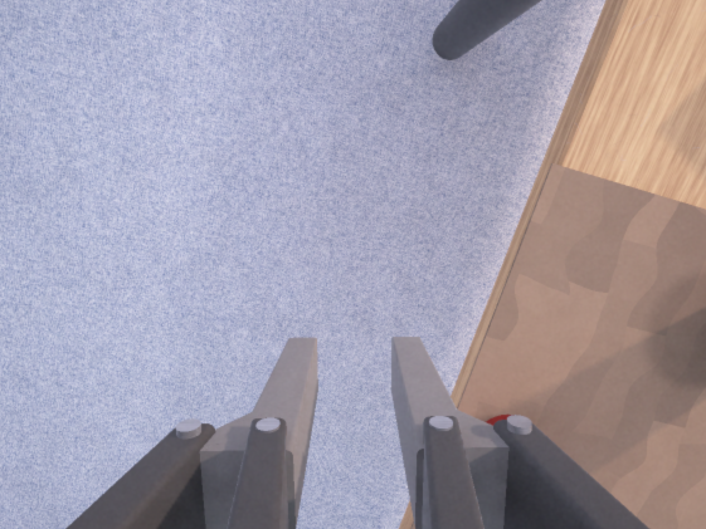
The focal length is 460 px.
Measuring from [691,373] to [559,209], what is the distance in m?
0.158

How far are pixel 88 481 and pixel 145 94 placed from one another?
3.816 ft

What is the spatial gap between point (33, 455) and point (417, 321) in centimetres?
121.7

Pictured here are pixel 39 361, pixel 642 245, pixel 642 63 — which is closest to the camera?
pixel 642 63

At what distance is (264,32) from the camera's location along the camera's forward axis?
1075 millimetres

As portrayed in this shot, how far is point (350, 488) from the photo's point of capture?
56.57 inches

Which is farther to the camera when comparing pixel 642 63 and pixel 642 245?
pixel 642 245

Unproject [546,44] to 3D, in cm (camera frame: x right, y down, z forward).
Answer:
(46.6, -52.9, 108.4)

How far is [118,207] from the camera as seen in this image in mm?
1190

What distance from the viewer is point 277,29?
1.074 metres

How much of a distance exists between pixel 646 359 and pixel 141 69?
1.183 metres

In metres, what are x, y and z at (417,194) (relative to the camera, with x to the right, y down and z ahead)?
(0.168, -0.183, 1.182)

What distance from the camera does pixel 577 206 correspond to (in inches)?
11.13

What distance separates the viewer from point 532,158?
1.159m

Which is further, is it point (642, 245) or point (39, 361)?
point (39, 361)

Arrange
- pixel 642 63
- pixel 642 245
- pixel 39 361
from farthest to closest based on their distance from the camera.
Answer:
pixel 39 361, pixel 642 245, pixel 642 63

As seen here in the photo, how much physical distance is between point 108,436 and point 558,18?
166.3 centimetres

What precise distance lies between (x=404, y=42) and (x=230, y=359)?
0.958 meters

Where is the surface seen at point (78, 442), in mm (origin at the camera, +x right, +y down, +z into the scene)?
(-816, 532, 1385)

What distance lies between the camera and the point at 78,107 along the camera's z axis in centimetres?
112.1

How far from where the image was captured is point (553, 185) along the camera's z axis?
10.99 inches

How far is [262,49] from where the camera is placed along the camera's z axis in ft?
3.563
